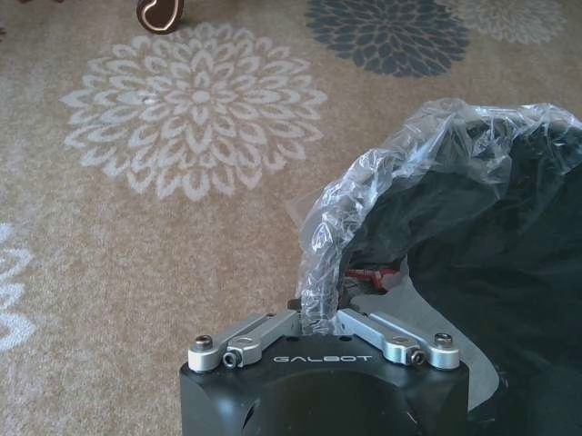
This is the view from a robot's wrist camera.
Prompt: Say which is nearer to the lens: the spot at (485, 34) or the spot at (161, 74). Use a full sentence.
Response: Of the spot at (161, 74) and the spot at (485, 34), the one nearer the lens is the spot at (161, 74).

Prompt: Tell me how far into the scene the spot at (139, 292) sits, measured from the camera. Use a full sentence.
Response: The range from the camera to the spot at (139, 292) is 45.5 centimeters.

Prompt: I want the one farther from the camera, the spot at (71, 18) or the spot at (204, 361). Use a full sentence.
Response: Comparing the spot at (204, 361) and the spot at (71, 18), the more distant object is the spot at (71, 18).

